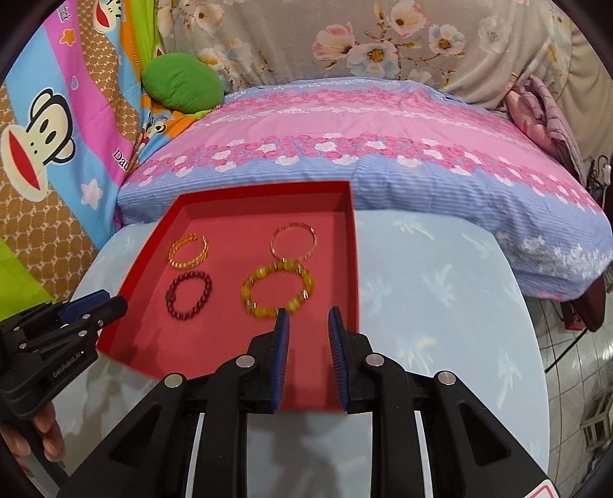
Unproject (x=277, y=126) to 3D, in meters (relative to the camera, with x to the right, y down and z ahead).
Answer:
(-0.069, -0.296, 0.474)

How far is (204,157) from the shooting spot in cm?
40.2

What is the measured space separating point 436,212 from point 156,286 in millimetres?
397

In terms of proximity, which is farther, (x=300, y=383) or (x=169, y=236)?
(x=169, y=236)

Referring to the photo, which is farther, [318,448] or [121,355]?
[121,355]

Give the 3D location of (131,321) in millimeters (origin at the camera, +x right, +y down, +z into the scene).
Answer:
(-198, 72, 206)

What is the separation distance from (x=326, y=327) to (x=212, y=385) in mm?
151

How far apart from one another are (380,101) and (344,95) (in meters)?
0.130

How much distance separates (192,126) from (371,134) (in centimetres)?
55.4

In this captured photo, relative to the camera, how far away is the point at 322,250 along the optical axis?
266mm

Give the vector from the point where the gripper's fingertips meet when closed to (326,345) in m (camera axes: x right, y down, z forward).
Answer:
(0.015, 0.039, 0.064)

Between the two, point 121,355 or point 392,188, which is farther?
point 392,188

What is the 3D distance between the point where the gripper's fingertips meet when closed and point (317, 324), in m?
0.082

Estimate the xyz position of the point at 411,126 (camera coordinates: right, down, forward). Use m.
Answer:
(0.234, -0.295, 0.441)

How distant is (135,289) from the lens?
0.219m

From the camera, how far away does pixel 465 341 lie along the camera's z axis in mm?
174

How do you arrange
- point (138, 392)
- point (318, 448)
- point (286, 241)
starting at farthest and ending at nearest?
point (286, 241)
point (138, 392)
point (318, 448)

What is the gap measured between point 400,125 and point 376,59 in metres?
0.581

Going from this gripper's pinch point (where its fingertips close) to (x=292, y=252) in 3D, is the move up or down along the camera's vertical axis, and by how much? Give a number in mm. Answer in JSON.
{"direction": "up", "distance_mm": 42}

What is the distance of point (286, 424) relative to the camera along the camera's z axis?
0.496 feet

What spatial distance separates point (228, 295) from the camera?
0.238m

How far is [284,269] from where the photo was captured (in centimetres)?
25.3

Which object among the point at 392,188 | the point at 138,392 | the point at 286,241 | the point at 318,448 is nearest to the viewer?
the point at 318,448

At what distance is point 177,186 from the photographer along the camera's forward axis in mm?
356

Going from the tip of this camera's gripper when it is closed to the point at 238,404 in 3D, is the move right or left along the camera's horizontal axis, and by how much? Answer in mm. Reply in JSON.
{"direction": "left", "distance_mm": 21}

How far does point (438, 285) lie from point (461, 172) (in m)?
0.219

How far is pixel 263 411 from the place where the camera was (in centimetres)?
6.4
